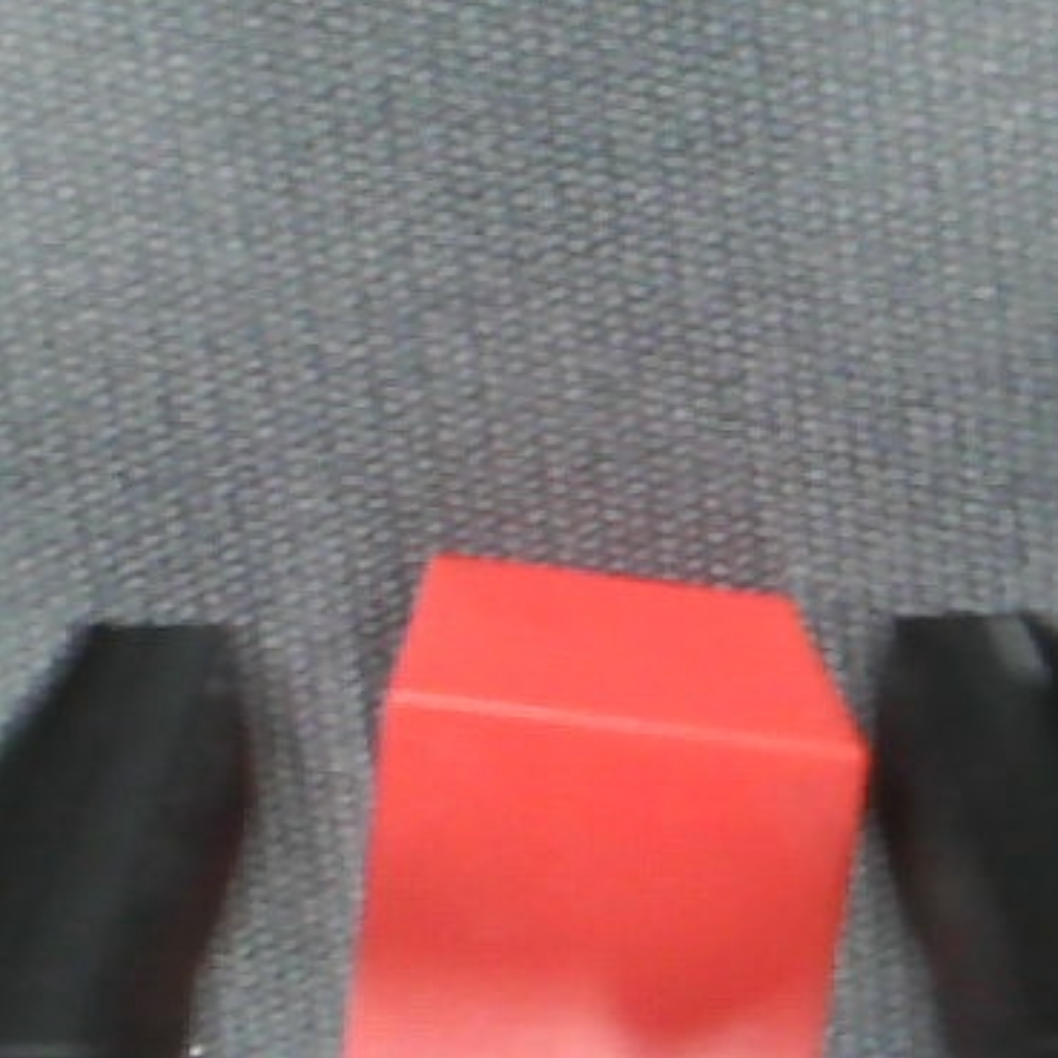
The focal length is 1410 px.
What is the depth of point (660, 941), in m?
0.097
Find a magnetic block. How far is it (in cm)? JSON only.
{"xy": [620, 781], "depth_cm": 9.7}
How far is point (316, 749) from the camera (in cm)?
12.7
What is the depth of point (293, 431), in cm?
12.3
